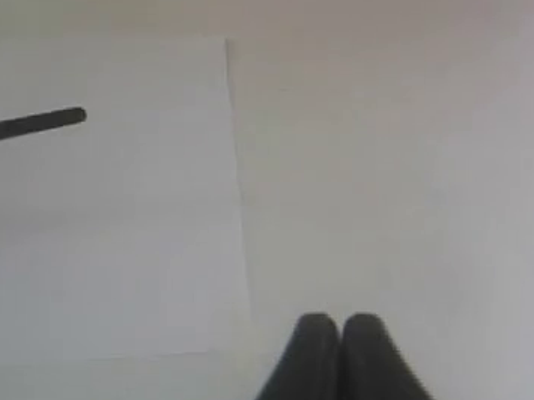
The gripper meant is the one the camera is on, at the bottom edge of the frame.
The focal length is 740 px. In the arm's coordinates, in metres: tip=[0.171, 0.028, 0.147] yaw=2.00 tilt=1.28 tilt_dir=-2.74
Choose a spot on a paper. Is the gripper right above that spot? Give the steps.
Paper: at (78, 242)
Where the gripper would land: below the image
Offset right in the image ≈ -0.104 m
Offset up in the image ≈ 0.196 m
Image right, in the arm's axes = (cos(yaw), sin(yaw)) = (cos(2.00), sin(2.00)) = (-0.416, 0.909)
Image up, in the arm's axes = (-sin(yaw), cos(yaw)) = (-0.909, -0.416)
Move = offset right * image right + offset up * image up = -0.104 * (-0.416, 0.909) + 0.196 * (-0.909, -0.416) = (-0.135, -0.176) m
New position = tip + move = (0.171, 0.028) + (-0.135, -0.176) = (0.036, -0.148) m
Distance to move = sqrt((-0.135)^2 + (-0.176)^2) = 0.222 m
Lined up (within 0.02 m)? 0.222 >= 0.02, so no
